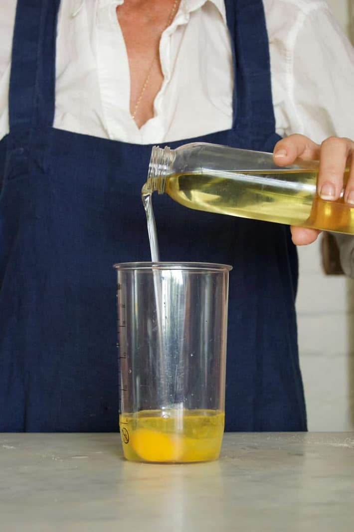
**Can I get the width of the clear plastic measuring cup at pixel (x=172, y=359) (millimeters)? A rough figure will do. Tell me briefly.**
Looks like 73 mm.

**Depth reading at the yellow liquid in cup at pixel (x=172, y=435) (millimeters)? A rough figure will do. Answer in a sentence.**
That's 755 mm.

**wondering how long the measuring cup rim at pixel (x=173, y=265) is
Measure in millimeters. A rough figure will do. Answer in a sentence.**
My estimate is 82 mm.

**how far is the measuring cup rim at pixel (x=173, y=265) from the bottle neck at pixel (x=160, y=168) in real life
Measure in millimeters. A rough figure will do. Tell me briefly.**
159 mm

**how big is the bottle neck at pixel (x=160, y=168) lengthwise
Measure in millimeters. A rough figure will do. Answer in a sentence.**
My estimate is 38 mm.

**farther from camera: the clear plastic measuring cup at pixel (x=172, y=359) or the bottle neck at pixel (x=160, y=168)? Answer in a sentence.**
The bottle neck is farther.

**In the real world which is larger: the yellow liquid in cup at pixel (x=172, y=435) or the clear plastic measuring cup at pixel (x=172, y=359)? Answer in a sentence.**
It'd be the clear plastic measuring cup.

